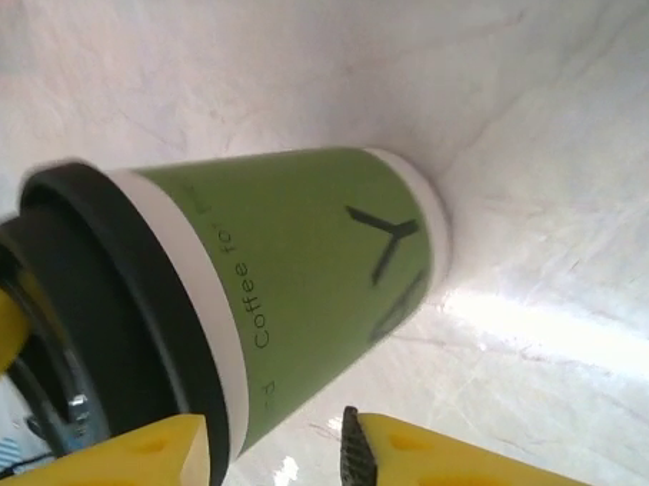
Tell me if the takeout coffee at (289,272) is nearer to the camera than 20 cm.
Answer: yes
Tell me if pixel (451,220) is nearer to the camera than 50 cm.
Answer: yes
Tell me if pixel (249,26) is nearer to the camera than 41 cm.
Answer: yes
Tell me if pixel (519,49) is nearer to the camera than 7 cm.
Answer: no
Tell me if pixel (646,253) is nearer to the camera than 8.3 cm.
Answer: no
Tell me if pixel (555,380) is nearer to the camera than 30 cm.
Answer: yes
